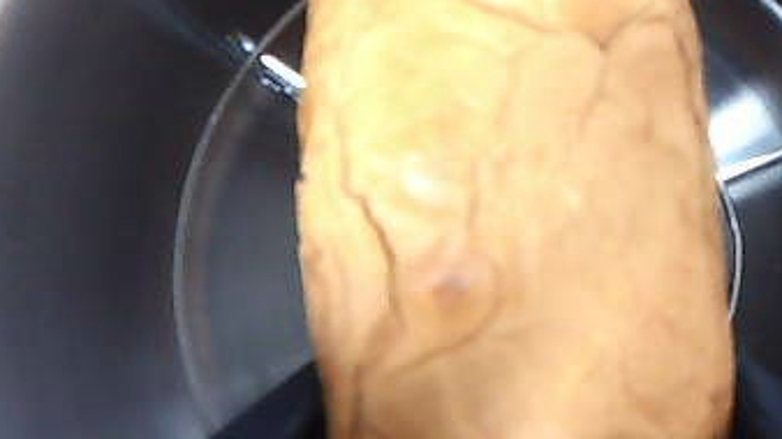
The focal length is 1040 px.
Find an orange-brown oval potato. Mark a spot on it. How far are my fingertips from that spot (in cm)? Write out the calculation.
Where the fingertips would meet: pixel (534, 389), depth ≈ 12.3 cm
Orange-brown oval potato: pixel (514, 269), depth ≈ 9.1 cm
Ahead = object depth − fingertip depth = 9.1 − 12.3 = -3.2 cm
Right of the fingertips ≈ -0.2 cm
Down from the fingertips ≈ -1.8 cm
Total distance = √(ahead² + right² + down²) = √((-3.2)² + (-0.2)² + (-1.8)²) = 3.7 cm
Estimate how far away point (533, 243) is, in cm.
9.2
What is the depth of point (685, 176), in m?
0.102
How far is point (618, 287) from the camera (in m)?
0.094
